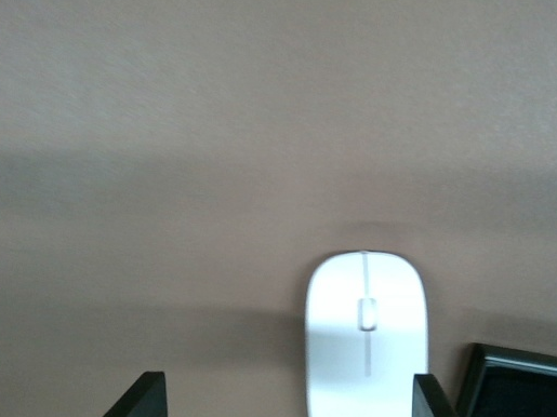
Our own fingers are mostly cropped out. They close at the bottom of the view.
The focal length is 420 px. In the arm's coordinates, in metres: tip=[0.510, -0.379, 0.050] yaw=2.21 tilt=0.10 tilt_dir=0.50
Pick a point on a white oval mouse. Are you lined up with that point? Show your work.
White oval mouse: at (367, 307)
Going straight down, the gripper lands at: (298, 338)
Offset right in the picture ≈ 0.034 m
Offset up in the picture ≈ 0.024 m
Picture right, in the arm's axes = (cos(yaw), sin(yaw)) = (cos(2.21), sin(2.21)) = (-0.597, 0.803)
Picture up, in the arm's axes = (-sin(yaw), cos(yaw)) = (-0.803, -0.597)
Move = offset right · picture right + offset up · picture up = 0.034 · (-0.597, 0.803) + 0.024 · (-0.803, -0.597) = (-0.040, 0.013) m
Goal = tip + move = (0.510, -0.379) + (-0.040, 0.013) = (0.470, -0.366) m
Length of the move = √((-0.040)² + 0.013²) = 0.042 m
Lined up (within 0.02 m)? 0.042 ≥ 0.02, so no
